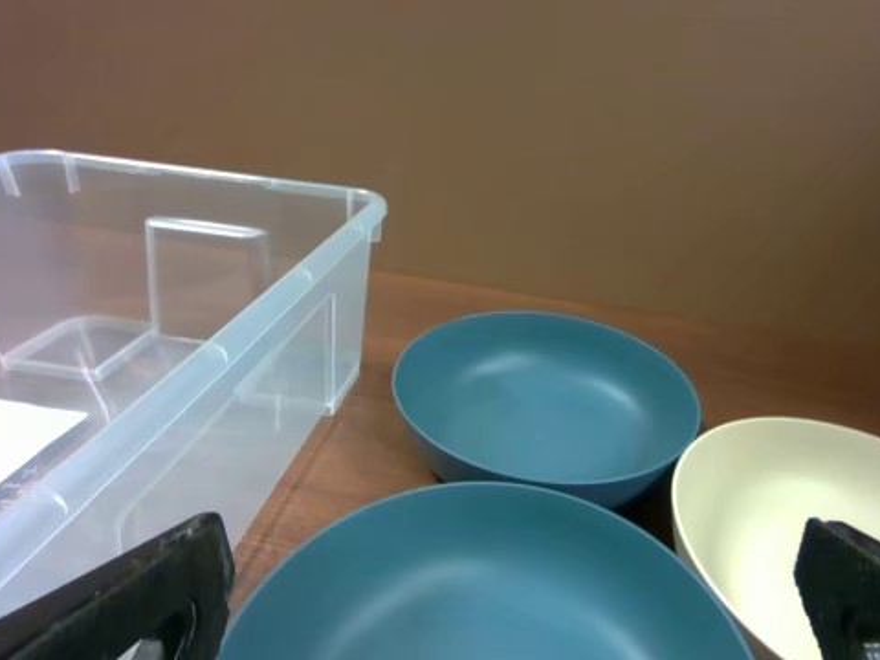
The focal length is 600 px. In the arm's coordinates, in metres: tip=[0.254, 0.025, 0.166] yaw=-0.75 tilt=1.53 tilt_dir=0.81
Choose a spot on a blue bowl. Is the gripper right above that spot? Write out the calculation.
Blue bowl: pixel (545, 402)
Spot straight below the gripper: below the image
Offset right in the image ≈ 0.032 m
Offset up in the image ≈ 0.312 m
Image right, in the arm's axes = (cos(yaw), sin(yaw)) = (cos(-0.75), sin(-0.75)) = (0.732, -0.682)
Image up, in the arm's axes = (-sin(yaw), cos(yaw)) = (0.682, 0.732)
Move = offset right * image right + offset up * image up = 0.032 * (0.732, -0.682) + 0.312 * (0.682, 0.732) = (0.236, 0.207) m
Goal = tip + move = (0.254, 0.025) + (0.236, 0.207) = (0.490, 0.232) m
Distance to move = sqrt(0.236^2 + 0.207^2) = 0.314 m
Lined up (within 0.02 m)? 0.314 >= 0.02, so no
